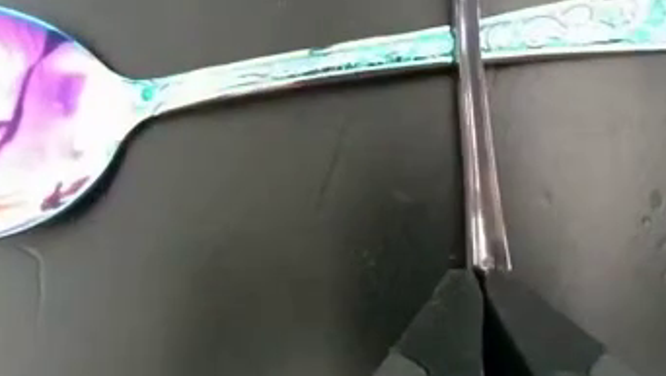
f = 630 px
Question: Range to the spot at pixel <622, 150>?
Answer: 5 in

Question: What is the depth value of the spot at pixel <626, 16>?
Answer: 5 in

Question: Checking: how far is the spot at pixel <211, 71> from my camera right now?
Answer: 5 in

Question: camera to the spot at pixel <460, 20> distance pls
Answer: 5 in

